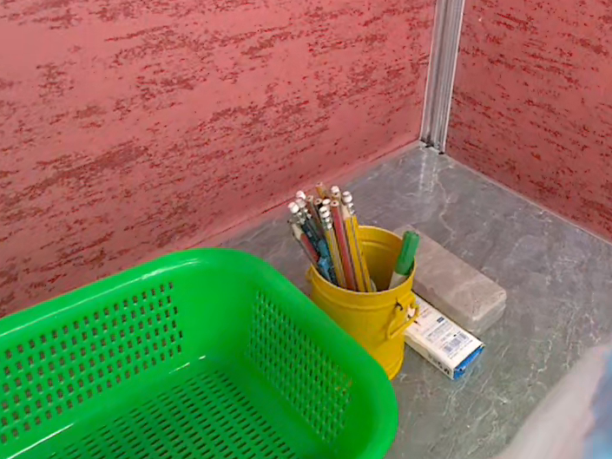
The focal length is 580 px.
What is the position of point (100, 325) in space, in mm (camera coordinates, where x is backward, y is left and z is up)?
(-550, 152, -70)

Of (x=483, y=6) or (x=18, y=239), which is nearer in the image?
(x=18, y=239)

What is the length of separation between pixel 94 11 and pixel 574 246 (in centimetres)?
59.5

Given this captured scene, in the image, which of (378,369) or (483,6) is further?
(483,6)

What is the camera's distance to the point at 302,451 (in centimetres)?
52.6

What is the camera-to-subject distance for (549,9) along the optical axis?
30.21 inches

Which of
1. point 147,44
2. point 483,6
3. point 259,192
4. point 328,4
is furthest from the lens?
point 483,6

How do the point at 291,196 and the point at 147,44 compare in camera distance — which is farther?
the point at 291,196

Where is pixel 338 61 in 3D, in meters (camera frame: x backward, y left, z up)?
(-0.792, -0.046, 0.210)

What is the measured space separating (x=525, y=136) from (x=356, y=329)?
20.10 inches

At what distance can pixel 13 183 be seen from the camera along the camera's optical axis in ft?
1.983

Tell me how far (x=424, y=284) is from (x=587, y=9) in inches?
17.04

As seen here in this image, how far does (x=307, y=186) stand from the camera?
0.861 metres

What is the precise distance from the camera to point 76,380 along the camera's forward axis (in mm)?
553

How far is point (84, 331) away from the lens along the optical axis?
21.43 inches

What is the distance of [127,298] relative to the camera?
0.556 m

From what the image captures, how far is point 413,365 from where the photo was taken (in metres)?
0.595

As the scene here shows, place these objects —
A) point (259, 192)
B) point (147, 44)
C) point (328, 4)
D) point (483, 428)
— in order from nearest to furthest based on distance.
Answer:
point (483, 428) → point (147, 44) → point (328, 4) → point (259, 192)

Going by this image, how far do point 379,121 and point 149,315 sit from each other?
1.526 ft

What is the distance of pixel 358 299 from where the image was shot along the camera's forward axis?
0.510 metres

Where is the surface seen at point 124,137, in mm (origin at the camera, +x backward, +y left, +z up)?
(-649, 164, 87)

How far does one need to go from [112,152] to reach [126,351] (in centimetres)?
18.7

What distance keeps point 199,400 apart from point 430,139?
594mm
